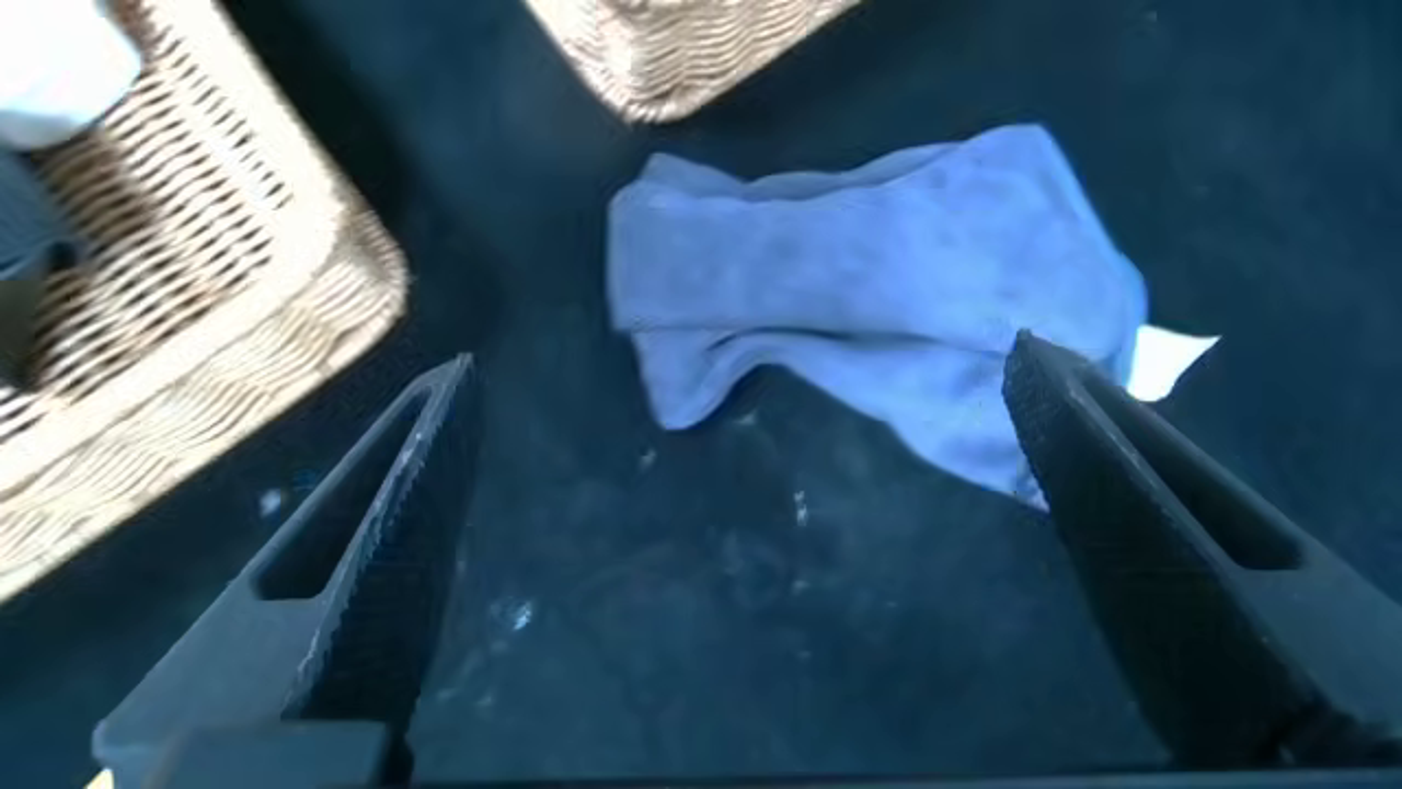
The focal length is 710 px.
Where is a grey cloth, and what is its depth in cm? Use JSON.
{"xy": [868, 275], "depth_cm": 21.9}
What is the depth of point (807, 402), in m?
0.25
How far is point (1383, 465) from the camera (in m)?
0.27
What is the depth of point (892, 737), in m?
0.24
